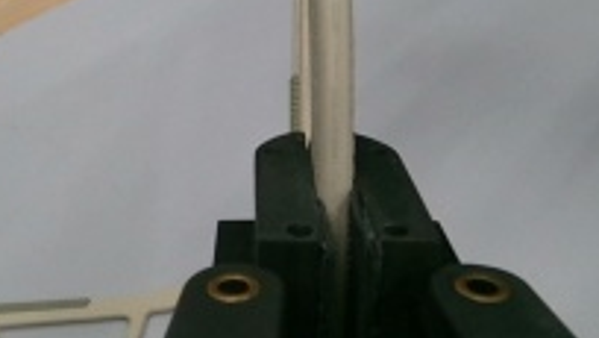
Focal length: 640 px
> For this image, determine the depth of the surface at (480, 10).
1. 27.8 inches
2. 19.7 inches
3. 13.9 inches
2.
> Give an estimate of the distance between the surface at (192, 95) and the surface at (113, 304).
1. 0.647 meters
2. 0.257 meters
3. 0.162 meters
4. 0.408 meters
3.
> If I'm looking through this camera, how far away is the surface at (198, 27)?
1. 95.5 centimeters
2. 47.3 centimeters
2.
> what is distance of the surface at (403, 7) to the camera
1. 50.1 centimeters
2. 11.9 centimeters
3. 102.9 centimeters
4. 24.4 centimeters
1.
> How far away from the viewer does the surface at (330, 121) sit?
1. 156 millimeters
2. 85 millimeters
2.
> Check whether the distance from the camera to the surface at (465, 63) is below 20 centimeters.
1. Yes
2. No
2.
